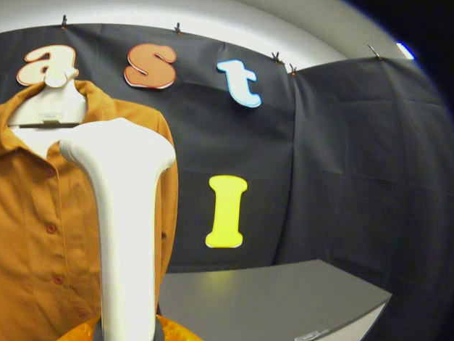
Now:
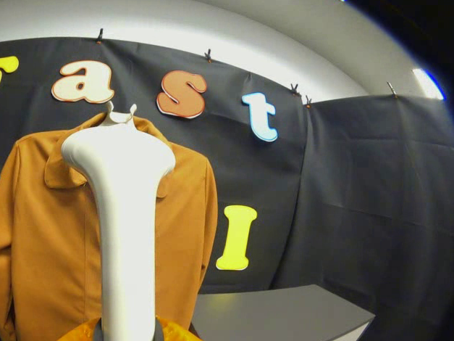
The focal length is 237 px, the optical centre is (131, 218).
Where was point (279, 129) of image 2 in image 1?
[262, 95]
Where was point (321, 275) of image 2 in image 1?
[327, 249]
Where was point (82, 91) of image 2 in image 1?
[46, 73]
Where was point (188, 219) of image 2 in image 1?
hidden
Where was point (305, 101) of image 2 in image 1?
[289, 69]
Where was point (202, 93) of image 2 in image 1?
[172, 63]
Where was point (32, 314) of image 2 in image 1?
out of view
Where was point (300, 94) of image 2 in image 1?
[283, 62]
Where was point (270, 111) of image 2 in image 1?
[250, 77]
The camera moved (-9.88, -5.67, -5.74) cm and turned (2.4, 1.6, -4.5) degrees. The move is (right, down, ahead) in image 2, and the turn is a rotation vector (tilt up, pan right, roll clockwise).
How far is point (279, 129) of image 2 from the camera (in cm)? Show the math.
Match in image 1: (262, 95)
Lens distortion: too large to triangulate
Estimated depth ≈ 87.1 cm
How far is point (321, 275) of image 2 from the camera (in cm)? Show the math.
Match in image 1: (327, 249)
Lens distortion: too large to triangulate
Estimated depth ≈ 81.0 cm
